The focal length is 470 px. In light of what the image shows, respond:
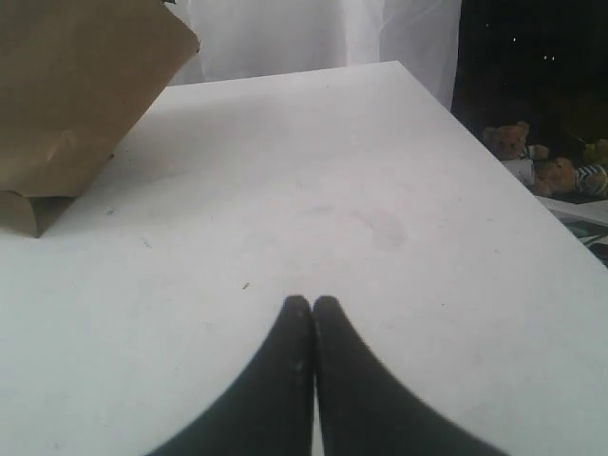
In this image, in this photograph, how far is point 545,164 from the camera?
1.496 m

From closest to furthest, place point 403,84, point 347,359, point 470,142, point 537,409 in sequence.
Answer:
point 347,359
point 537,409
point 470,142
point 403,84

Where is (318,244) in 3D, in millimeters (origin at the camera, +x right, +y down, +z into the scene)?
(13, 30, 380)

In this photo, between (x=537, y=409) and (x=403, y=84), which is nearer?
(x=537, y=409)

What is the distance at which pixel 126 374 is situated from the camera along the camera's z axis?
11.44 inches

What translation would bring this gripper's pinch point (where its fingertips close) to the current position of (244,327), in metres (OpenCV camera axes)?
(-0.041, 0.047, 0.196)

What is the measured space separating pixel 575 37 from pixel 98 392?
6.105 ft

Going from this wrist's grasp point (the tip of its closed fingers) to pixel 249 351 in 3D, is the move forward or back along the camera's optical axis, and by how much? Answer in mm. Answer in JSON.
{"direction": "forward", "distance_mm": 180}

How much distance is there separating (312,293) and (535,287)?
15.5 cm

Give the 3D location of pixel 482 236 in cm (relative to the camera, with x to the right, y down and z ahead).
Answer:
(14.3, 2.3, 37.6)

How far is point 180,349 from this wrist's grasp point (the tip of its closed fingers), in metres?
0.209

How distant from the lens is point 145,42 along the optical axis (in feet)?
1.487

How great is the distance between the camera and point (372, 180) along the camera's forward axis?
1.480 feet

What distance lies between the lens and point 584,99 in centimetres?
178.0

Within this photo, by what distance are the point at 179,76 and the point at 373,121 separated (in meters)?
0.365

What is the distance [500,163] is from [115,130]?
0.387 meters

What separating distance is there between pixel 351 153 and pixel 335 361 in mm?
423

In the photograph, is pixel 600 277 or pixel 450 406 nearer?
pixel 450 406

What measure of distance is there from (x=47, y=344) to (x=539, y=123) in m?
1.772

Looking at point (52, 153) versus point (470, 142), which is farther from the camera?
point (470, 142)

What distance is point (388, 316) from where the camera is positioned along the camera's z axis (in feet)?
1.033

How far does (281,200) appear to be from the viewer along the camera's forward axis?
0.434 meters

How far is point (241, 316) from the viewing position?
32.3cm

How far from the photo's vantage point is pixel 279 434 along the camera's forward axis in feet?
0.208

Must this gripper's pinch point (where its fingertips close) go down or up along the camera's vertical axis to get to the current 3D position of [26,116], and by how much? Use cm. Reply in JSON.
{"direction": "up", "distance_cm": 10.9}

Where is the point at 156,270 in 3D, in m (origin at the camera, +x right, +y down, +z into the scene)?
(-0.114, 0.049, 0.366)

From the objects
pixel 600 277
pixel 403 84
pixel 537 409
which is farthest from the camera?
pixel 403 84
